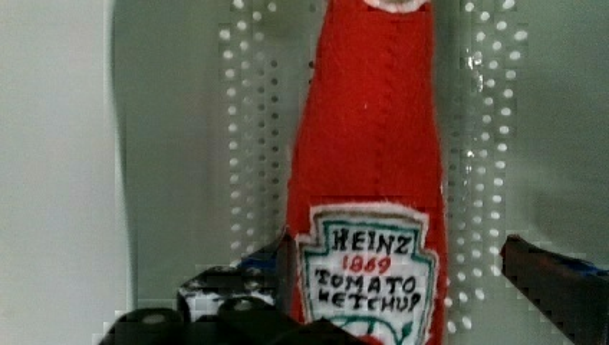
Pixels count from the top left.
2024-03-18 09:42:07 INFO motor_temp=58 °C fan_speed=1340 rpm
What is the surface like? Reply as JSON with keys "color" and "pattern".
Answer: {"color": "pale grey-green", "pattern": "rows of small dots"}
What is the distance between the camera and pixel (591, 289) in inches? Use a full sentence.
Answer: The depth of pixel (591, 289) is 4.7in.
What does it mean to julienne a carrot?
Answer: Cut it into thin matchsticks
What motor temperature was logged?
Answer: 58 °C
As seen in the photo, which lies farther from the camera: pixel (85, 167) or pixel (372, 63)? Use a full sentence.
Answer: Between pixel (85, 167) and pixel (372, 63), the greater distance from the camera belongs to pixel (85, 167).
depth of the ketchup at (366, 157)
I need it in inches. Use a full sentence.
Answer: The ketchup at (366, 157) appears at a camera distance of 6.3in.
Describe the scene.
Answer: A red, felt-like ketchup bottle with a stitched-looking Heinz label lies on a pale grey-green surface. Rows of small white dots run along both sides of it. Dark gripper parts show at the lower edges, and a plain pale strip fills the left side.
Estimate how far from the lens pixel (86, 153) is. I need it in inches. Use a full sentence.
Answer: The camera's distance to pixel (86, 153) comes out to 7.8in.
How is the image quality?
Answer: Soft and grainy, with dim lighting
